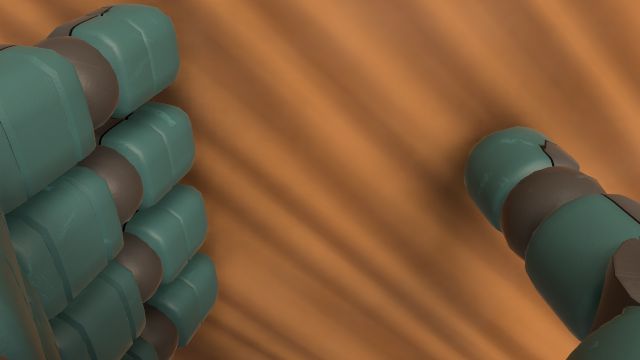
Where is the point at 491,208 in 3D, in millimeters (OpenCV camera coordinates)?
(49, 8, 157)

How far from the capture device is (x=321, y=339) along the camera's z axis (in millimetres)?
235

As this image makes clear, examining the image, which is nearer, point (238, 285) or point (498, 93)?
point (498, 93)

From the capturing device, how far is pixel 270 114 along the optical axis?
0.176m

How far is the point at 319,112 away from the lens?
176mm

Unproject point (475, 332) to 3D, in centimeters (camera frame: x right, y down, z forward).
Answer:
(6.6, 6.5, 23.5)

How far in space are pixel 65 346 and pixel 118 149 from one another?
0.161 ft

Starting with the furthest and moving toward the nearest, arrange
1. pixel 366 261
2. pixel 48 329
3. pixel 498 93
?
pixel 366 261 > pixel 498 93 > pixel 48 329

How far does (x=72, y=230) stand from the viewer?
0.119 m

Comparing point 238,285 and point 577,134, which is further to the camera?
point 238,285

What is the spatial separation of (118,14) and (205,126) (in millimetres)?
50

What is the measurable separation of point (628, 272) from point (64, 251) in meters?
0.116

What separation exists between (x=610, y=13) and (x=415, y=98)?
0.061 meters

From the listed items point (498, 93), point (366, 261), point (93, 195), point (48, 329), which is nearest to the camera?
point (48, 329)

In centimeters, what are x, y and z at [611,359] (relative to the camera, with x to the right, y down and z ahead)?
(5.0, 3.1, 9.4)

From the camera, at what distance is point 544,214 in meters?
0.140

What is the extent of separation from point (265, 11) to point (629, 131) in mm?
125

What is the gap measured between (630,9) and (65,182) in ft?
0.525

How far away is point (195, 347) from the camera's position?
0.236 metres

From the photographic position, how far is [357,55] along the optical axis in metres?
0.166

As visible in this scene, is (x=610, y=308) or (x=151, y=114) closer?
(x=610, y=308)

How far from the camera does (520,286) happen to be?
0.221 meters

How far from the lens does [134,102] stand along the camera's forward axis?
13.6 cm
